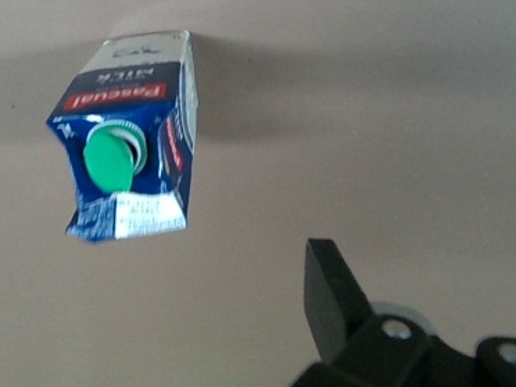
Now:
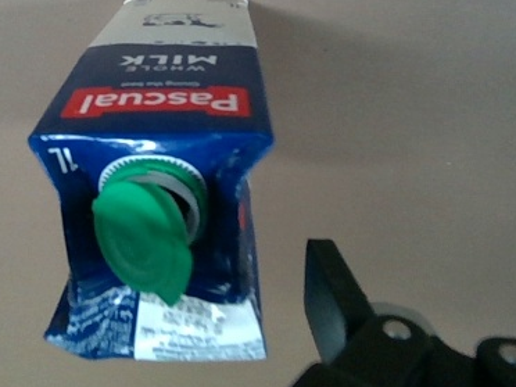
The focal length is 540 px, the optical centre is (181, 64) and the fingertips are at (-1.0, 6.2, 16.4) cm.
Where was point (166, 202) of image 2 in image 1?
[120, 142]
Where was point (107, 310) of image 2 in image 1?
[99, 212]
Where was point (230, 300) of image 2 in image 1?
[162, 192]
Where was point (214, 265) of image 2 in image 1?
[151, 177]
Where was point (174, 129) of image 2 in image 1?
[123, 107]
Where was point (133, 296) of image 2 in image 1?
[113, 203]
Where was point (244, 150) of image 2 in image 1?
[161, 113]
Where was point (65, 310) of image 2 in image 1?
[76, 216]
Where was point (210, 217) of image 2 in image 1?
[147, 153]
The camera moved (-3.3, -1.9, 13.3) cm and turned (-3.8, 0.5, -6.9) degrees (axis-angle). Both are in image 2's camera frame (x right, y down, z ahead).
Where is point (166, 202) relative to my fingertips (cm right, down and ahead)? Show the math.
Match in image 1: (120, 142)
Lens distortion: small
With the camera's turn undone = (120, 142) rotated by (3.8, -0.5, 6.9) degrees = (109, 98)
Disparity in y = 98 - 202 = -104 px
Pixels from centre = 98 - 64 = 34 px
Depth = (focal length * move down - pixels from centre * move ahead) / disparity = (540 * (-1.9) - 34 * 13.3) / (-104) = (-1026 - 452.2) / (-104) = -1478.2 / (-104) = 14.2 cm
Right of the camera = (x - centre x) * depth / focal length = (166 - 181) * 14.2 / 540 = -0.4 cm
Down from the camera = (y - centre y) * depth / focal length = (202 - 64) * 14.2 / 540 = 3.6 cm
From the fingertips = (right, down, depth) - fingertips = (-0.4, 3.6, 14.2) - (-1.0, 6.2, 16.4) = (0.6, -2.6, -2.2) cm
If I closed now, would that point be between the fingertips? no
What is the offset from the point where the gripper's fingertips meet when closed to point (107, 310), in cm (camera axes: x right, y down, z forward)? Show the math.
Match in image 1: (99, 212)
Lens distortion: small
With the camera's turn undone = (99, 212) rotated by (3.8, -0.5, 6.9) degrees = (81, 163)
Disparity in y = 163 - 310 = -147 px
Pixels from centre = 163 - 64 = 99 px
Depth = (focal length * move down - pixels from centre * move ahead) / disparity = (540 * (-1.9) - 99 * 13.3) / (-147) = (-1026 - 1316.7) / (-147) = -2342.7 / (-147) = 15.9 cm
Right of the camera = (x - centre x) * depth / focal length = (107 - 181) * 15.9 / 540 = -2.2 cm
Down from the camera = (y - centre y) * depth / focal length = (310 - 64) * 15.9 / 540 = 7.2 cm
From the fingertips = (right, down, depth) - fingertips = (-2.2, 7.2, 15.9) - (-1.0, 6.2, 16.4) = (-1.2, 1.0, -0.5) cm
If I closed now, would that point be between the fingertips? maybe
